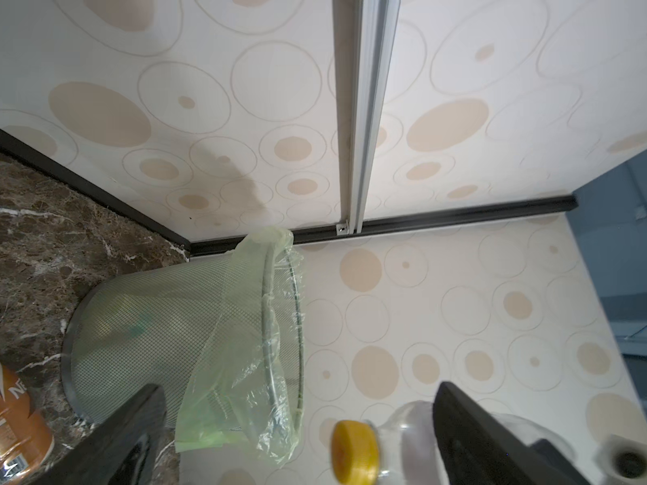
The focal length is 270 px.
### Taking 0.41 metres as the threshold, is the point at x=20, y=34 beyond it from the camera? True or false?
false

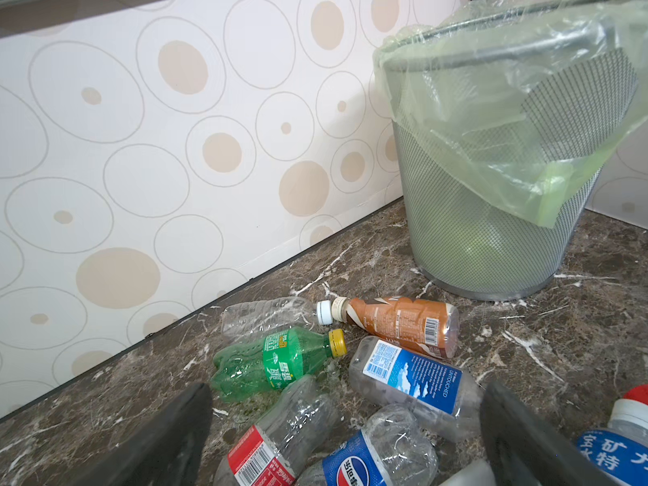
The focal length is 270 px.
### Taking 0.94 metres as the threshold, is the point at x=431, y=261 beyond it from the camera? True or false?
false

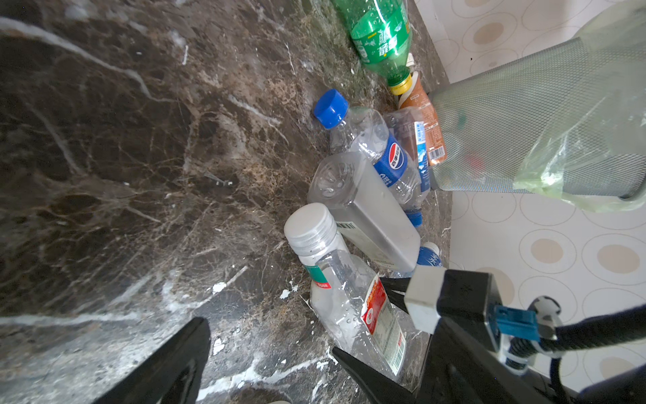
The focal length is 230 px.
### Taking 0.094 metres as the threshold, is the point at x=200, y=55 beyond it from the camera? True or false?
true

